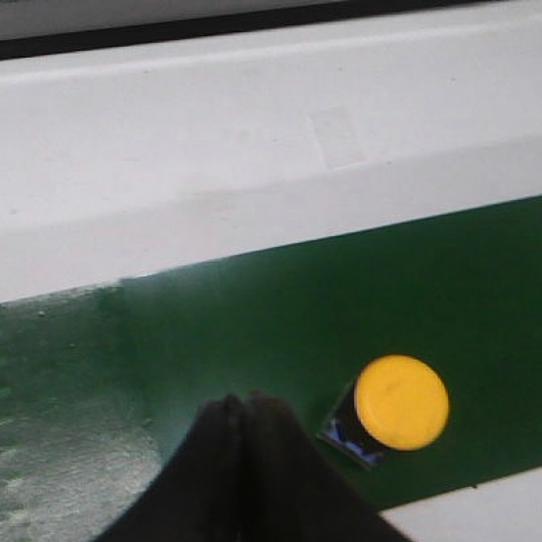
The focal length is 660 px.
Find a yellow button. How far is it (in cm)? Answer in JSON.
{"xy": [400, 396], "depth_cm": 28.3}
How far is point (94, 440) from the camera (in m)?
0.317
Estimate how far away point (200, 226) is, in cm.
43.4
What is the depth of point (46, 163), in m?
0.437
